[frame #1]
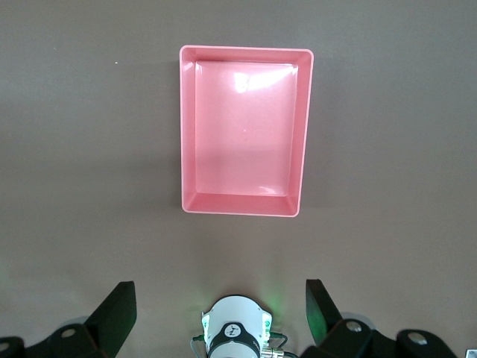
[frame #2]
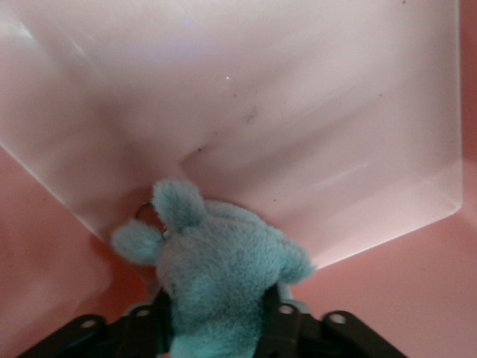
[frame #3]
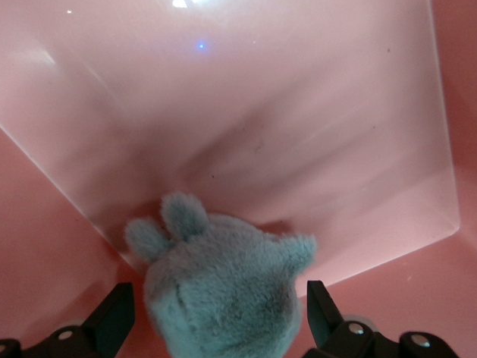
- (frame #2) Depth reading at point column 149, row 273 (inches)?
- It's 7.8 in away.
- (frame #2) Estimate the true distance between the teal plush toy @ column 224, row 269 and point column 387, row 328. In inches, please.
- It's about 4.6 in.
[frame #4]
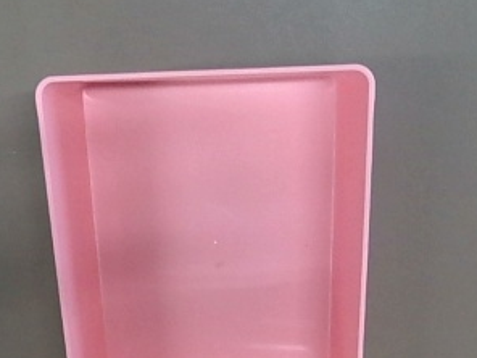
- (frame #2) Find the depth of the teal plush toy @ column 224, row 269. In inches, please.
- It's roughly 5.0 in from the lens.
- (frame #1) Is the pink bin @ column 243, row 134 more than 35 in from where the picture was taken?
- No
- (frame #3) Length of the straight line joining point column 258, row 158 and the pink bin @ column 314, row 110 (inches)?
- Estimated: 1.6 in.
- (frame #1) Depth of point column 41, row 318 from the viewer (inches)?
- About 32.0 in from the camera.
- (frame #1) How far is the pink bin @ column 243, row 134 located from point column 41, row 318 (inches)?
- Roughly 30.4 in.
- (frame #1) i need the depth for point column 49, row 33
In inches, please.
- About 23.8 in.
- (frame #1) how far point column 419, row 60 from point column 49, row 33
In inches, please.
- Around 30.6 in.
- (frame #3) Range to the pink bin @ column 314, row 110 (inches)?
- The pink bin @ column 314, row 110 sits about 6.2 in away.
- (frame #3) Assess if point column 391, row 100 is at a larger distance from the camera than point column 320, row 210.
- No
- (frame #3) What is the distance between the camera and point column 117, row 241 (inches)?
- It's roughly 7.5 in from the lens.
